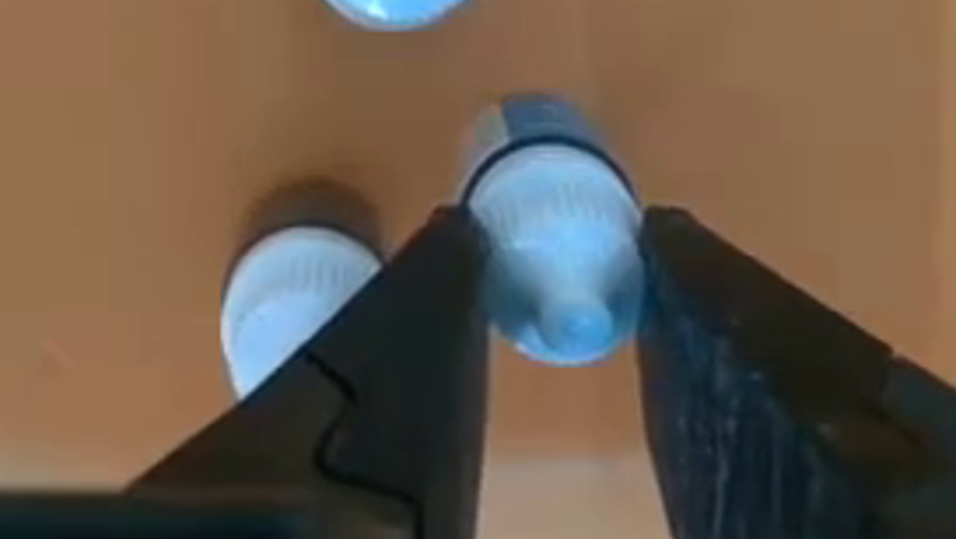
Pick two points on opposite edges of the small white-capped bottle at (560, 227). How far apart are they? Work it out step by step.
Real size ≈ 1.4 cm
Edges: (491, 243), (638, 211)
Size in pixels = √((638 - 491)² + (243 - 211)²) = 150 px
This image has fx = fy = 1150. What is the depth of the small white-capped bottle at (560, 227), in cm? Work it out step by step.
Distance = focal length × real size / size in pixels = 1150 × 1.4 / 150 = 10.7 cm
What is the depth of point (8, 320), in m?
0.14
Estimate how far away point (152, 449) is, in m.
0.15
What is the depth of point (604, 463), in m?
0.16
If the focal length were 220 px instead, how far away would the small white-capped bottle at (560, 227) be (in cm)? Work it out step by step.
Distance = focal length × real size / size in pixels = 220 × 1.4 / 150 = 2.1 cm
